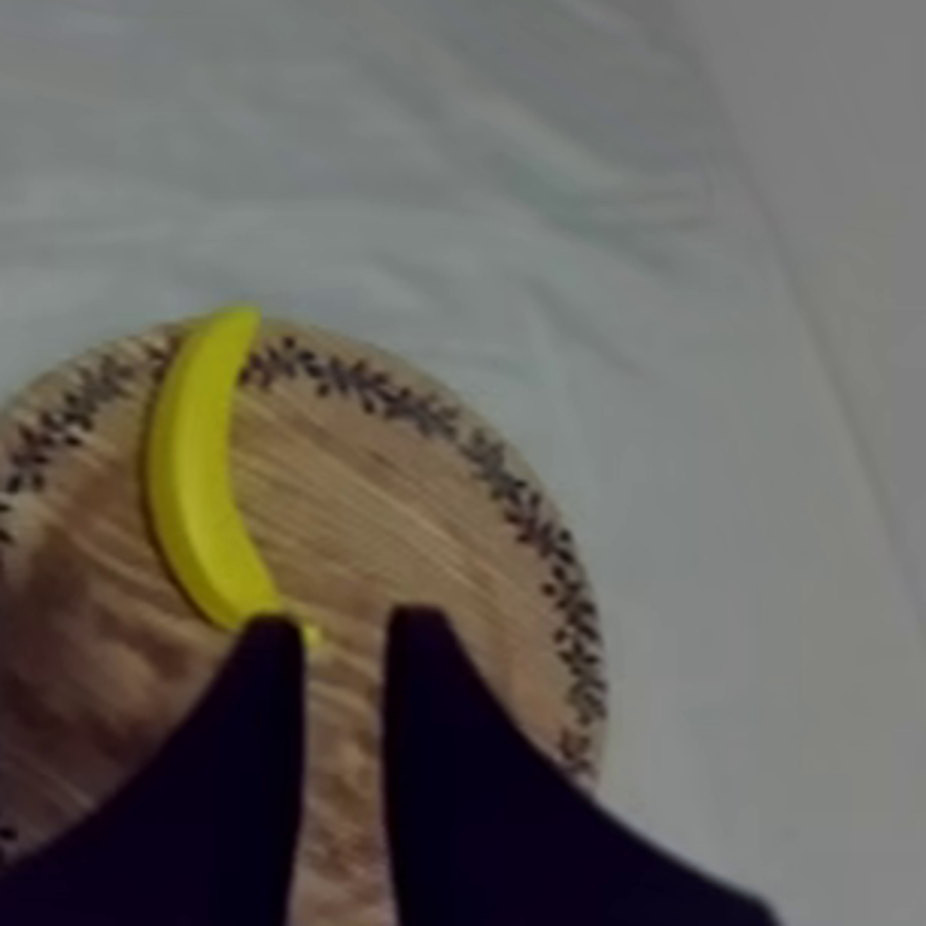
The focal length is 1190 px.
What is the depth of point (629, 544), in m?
0.566
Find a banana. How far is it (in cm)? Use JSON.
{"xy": [204, 541], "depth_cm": 44.8}
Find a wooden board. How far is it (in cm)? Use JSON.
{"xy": [56, 645], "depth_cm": 44.0}
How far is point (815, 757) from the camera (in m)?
0.562
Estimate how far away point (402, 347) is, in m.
0.557
